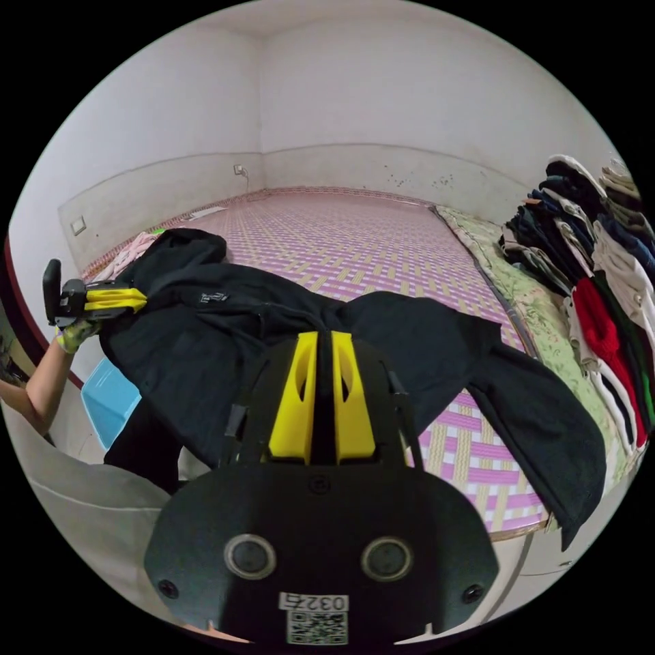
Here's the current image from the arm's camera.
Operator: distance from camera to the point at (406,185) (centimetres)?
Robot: Its depth is about 132.1 centimetres.
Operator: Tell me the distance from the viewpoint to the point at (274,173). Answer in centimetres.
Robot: Maybe 162.7 centimetres.
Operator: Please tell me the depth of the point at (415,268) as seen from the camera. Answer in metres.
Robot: Roughly 0.426 metres from the viewpoint.
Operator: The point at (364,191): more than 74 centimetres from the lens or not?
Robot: yes
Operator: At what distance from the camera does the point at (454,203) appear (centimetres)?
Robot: It's roughly 123.2 centimetres from the lens.
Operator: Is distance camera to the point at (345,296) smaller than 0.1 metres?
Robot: no
